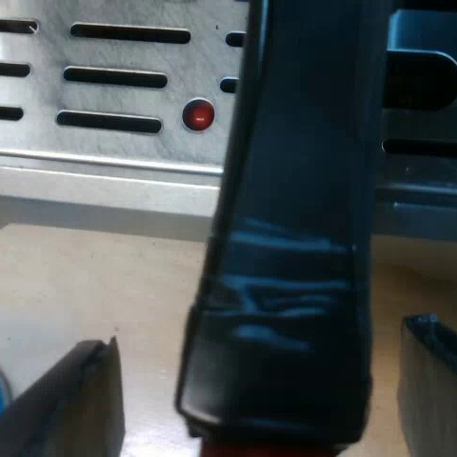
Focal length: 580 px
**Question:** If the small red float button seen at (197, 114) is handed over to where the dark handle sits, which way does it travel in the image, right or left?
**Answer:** right

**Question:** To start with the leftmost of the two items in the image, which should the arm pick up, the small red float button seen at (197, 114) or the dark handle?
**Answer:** the small red float button

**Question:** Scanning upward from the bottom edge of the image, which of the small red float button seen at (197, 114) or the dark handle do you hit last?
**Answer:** the small red float button

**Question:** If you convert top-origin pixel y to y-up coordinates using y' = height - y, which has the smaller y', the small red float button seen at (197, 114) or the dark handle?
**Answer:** the dark handle

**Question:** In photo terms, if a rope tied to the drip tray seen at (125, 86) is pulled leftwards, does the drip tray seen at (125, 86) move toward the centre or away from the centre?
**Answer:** away from the centre

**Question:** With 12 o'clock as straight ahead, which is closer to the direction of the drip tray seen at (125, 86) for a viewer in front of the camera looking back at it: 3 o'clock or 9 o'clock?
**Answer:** 3 o'clock

